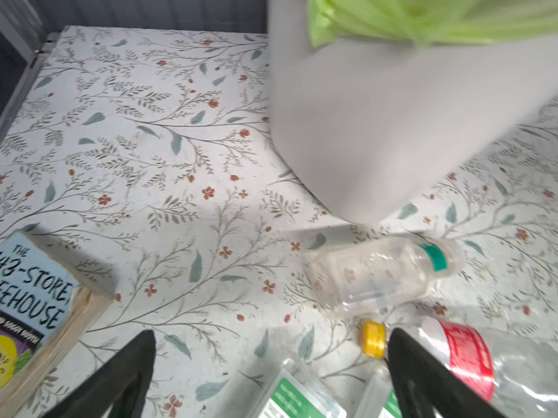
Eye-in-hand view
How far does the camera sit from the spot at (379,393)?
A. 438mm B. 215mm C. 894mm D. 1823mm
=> B
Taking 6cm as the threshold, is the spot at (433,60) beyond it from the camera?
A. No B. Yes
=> B
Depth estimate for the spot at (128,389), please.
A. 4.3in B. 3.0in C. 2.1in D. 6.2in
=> B
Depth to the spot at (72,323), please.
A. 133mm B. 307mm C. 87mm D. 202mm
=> D
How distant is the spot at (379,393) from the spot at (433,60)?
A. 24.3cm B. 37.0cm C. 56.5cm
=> A
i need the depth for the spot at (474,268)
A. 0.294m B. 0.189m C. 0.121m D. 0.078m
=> A
